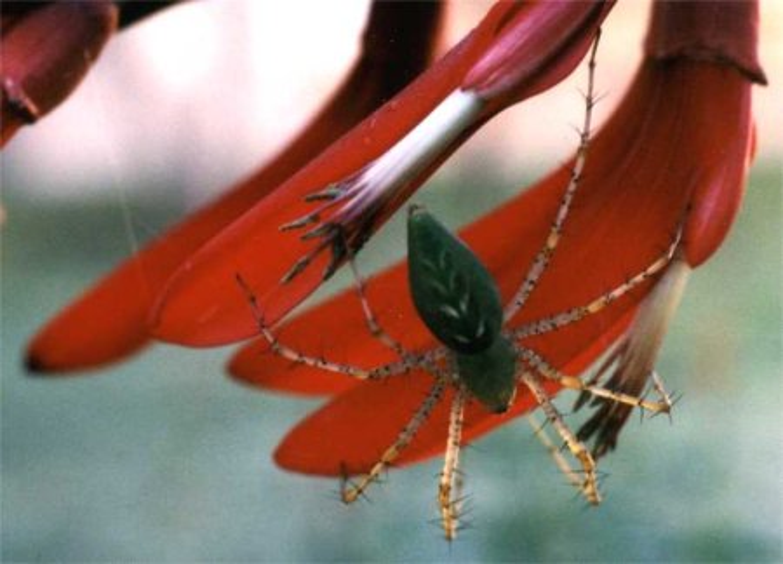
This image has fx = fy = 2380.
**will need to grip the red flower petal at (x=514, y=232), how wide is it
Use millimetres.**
14

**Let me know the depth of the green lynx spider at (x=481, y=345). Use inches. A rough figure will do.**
7

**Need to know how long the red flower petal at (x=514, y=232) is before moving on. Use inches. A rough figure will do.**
2

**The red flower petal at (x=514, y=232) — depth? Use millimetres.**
192

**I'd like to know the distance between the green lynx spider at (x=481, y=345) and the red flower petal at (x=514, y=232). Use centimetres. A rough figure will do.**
1

